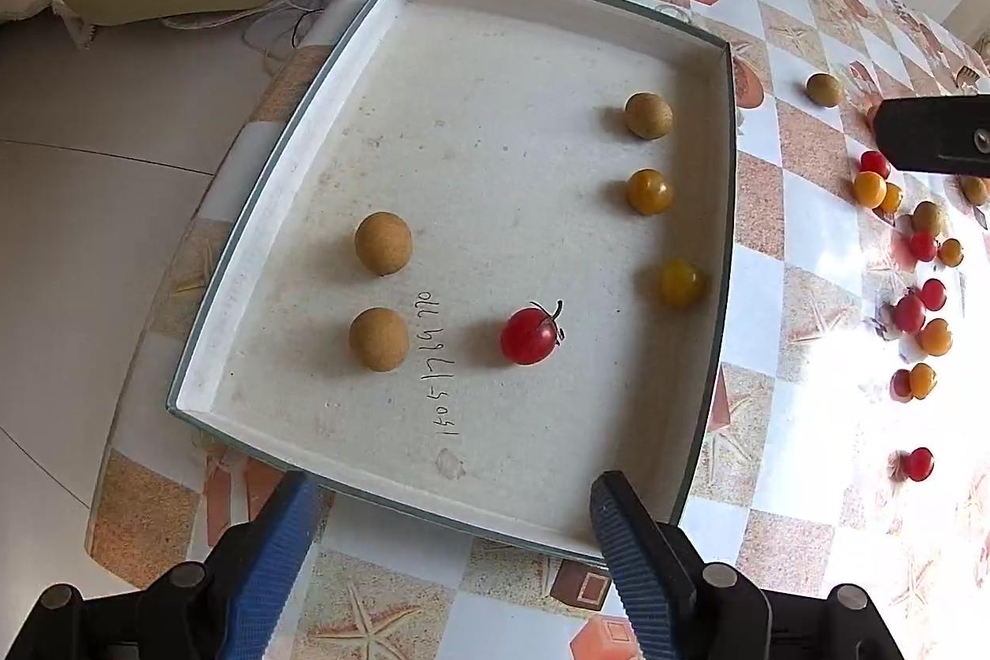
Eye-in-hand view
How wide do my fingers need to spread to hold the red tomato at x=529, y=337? 2.5 centimetres
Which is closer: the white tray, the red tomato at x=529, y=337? The red tomato
